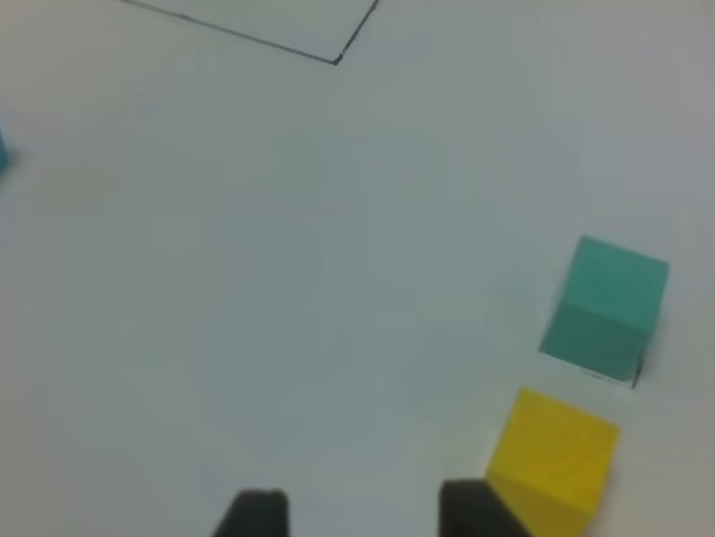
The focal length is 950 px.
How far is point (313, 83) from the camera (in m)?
0.539
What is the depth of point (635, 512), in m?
0.391
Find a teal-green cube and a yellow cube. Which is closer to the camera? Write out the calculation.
Teal-green cube: at (610, 309), depth: about 40.6 cm
Yellow cube: at (553, 464), depth: about 36.1 cm
Comparison: 36.1 < 40.6
Closer to the camera: yellow cube
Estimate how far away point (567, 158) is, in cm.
51.6
